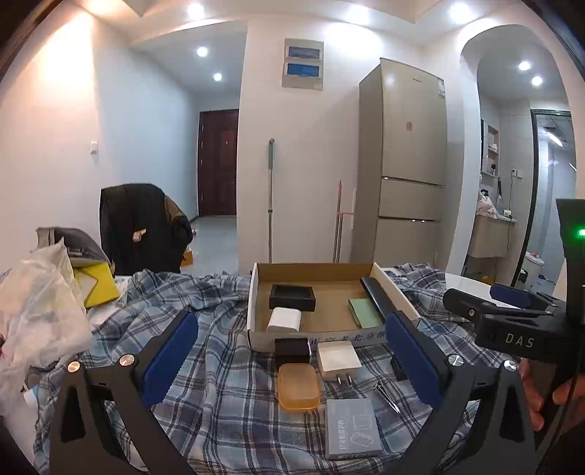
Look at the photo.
Seen from the camera, the spot at pixel (457, 155) lies at a depth of 129.8cm.
The distance between the lens and the spot at pixel (223, 128) is 372.7cm.
Along the optical axis, the spot at pixel (339, 391) is offset behind the spot at pixel (338, 430) by 6.1cm.
Seen from the camera, the spot at pixel (317, 247) lies at a depth of 182.1cm.
The estimated depth of the spot at pixel (261, 378) from the camera is 21.7cm.
The spot at pixel (285, 295) lies at roughly 35.1cm from the camera.
The straight-line distance between the spot at pixel (317, 247) and the spot at pixel (261, 378) is 162.9cm.
